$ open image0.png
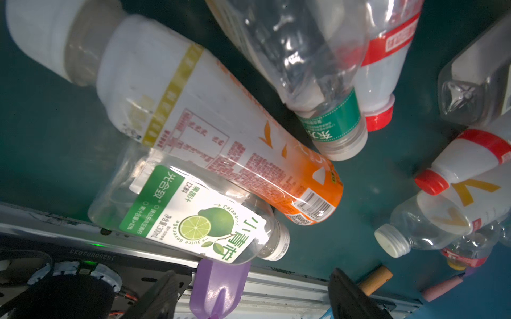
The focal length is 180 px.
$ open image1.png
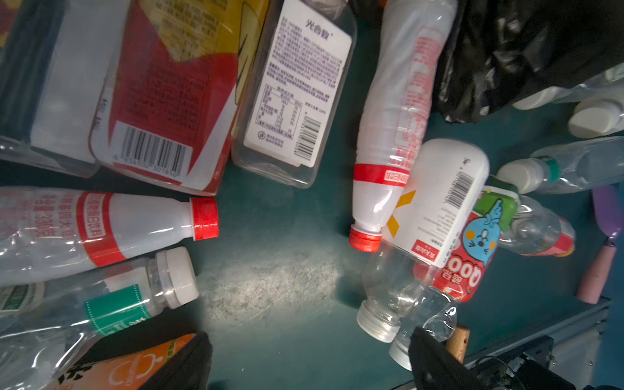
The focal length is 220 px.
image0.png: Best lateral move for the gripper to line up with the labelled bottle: left.
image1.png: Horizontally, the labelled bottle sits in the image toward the right.
